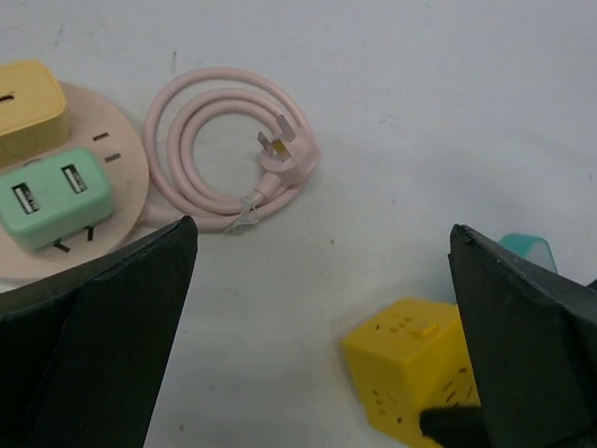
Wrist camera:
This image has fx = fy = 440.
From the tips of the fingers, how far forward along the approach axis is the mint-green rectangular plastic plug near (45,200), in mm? 20
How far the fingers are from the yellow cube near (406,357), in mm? 115
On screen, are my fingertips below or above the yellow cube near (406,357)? above
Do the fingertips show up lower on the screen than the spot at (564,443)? no
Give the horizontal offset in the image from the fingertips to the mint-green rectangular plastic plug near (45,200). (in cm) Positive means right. -11.0
